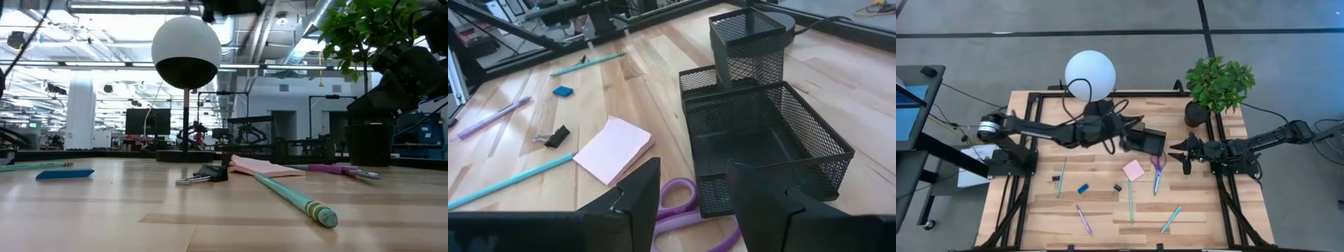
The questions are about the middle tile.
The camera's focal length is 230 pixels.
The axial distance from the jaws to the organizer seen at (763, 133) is 13.1 centimetres.
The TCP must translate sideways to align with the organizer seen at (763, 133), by 8.8 centimetres to the right.
